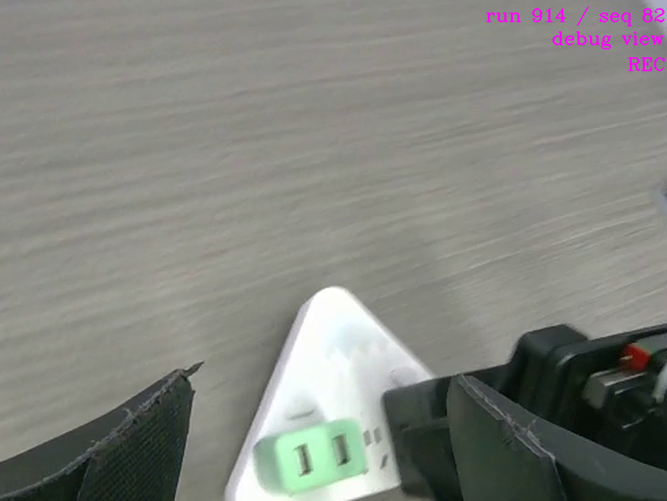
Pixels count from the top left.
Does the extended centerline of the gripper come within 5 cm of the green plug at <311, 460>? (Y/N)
N.
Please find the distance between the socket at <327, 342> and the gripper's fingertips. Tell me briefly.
15.1 cm, roughly.
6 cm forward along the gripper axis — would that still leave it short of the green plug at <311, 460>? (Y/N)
N.
